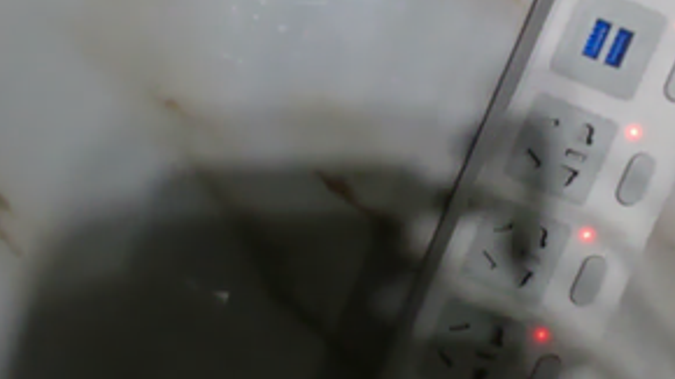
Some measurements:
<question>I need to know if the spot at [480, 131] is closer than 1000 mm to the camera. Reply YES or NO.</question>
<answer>YES.</answer>
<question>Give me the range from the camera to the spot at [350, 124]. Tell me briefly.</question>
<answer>The spot at [350, 124] is at a depth of 414 mm.</answer>
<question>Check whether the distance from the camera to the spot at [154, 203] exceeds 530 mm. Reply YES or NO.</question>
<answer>NO.</answer>
